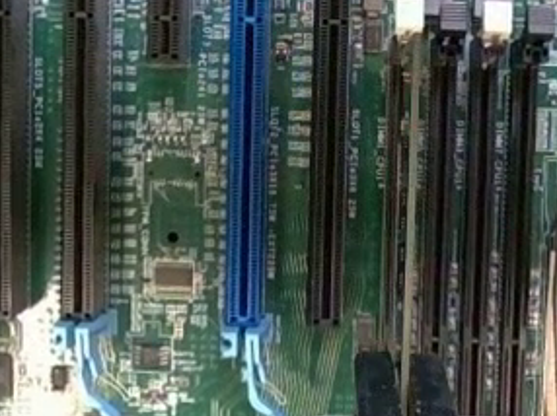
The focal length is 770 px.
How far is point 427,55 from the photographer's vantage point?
0.617 feet

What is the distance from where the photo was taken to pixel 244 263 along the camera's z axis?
7.56 inches

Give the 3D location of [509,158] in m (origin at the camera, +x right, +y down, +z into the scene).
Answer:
(0.059, -0.013, 0.190)

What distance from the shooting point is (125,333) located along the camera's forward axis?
0.204 meters

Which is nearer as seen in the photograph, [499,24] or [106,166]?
[499,24]

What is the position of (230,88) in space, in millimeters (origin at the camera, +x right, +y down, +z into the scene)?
(-11, -29, 186)

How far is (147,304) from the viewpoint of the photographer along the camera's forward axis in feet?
0.665

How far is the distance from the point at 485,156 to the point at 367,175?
0.030 meters

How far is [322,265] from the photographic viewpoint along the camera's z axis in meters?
0.190

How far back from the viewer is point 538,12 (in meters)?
0.170

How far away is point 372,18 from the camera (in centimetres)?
19.0

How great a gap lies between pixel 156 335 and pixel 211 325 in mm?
14

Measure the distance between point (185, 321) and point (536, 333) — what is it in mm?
91

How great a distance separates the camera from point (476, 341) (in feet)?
0.643

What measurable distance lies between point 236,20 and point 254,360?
0.270ft

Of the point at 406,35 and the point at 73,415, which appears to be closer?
the point at 406,35

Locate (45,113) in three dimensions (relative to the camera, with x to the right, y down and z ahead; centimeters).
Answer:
(-5.9, -2.4, 19.9)

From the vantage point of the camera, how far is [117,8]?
0.194 meters

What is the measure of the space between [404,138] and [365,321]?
0.048 meters

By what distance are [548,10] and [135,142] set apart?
0.106 metres
